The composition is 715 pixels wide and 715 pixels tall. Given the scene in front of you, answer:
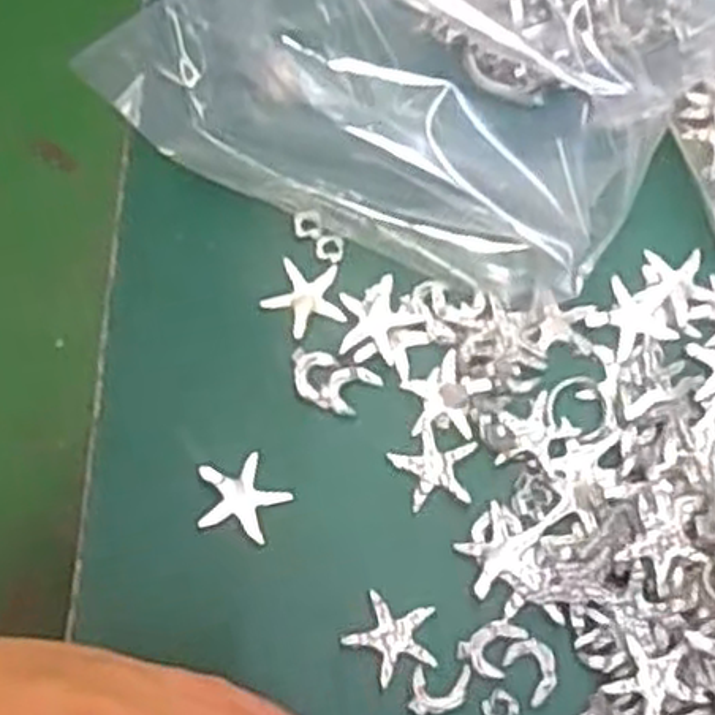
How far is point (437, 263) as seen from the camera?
15.02 inches

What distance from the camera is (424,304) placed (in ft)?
1.215

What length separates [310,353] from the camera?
366 millimetres

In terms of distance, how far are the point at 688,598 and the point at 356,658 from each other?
0.101 metres

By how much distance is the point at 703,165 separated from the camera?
0.395 meters

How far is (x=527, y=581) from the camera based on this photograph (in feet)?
1.111

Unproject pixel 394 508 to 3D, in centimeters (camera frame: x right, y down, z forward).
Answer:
(1.2, 4.8, 35.2)

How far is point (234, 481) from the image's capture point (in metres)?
0.350

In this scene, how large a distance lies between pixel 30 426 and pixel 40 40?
416 millimetres

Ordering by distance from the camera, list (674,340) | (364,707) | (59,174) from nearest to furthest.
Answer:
(364,707) → (674,340) → (59,174)

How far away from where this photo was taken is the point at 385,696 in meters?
0.331

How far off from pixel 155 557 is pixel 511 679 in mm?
116

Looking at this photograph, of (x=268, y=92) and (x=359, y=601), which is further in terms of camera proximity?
(x=268, y=92)

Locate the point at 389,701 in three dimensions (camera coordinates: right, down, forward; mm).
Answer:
(10, 104, 331)

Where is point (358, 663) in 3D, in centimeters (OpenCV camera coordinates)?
(0.0, 9.3, 33.4)

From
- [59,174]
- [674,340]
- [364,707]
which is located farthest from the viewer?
[59,174]

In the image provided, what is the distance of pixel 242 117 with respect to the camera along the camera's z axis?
1.299ft

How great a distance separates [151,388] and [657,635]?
0.579ft

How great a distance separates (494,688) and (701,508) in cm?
8.3

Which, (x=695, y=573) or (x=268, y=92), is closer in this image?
(x=695, y=573)

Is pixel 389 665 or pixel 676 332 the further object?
pixel 676 332

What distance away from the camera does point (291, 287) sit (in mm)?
374

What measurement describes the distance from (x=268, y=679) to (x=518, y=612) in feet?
0.261
